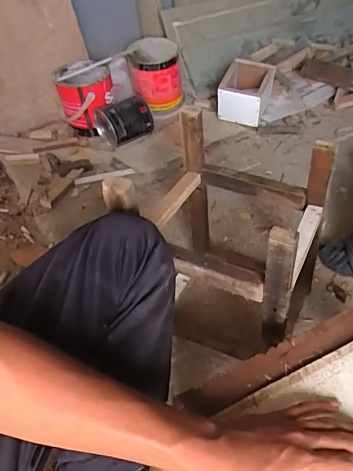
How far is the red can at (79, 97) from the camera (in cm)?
116.6
